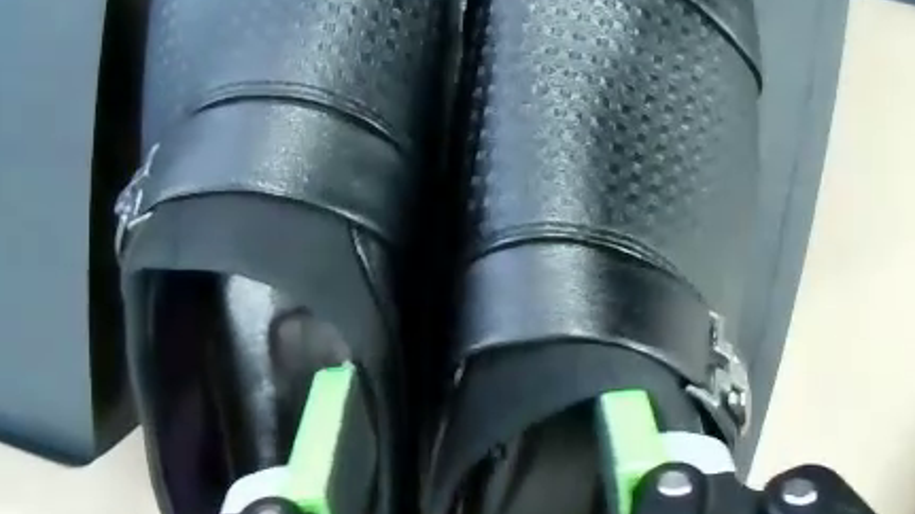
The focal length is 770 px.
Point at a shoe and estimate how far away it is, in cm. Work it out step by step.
Position in the image: (606, 156)
Endpoints: (462, 218), (746, 243)
Span in the image = √((746 − 462)² + (243 − 218)²) = 285 px
Actual span ≈ 5.8 cm
Depth = focal length × actual span ÷ span in the image = 770 × 5.8 ÷ 285 = 15.7 cm
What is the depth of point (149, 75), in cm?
19.1
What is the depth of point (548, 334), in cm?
12.1
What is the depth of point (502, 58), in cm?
17.4
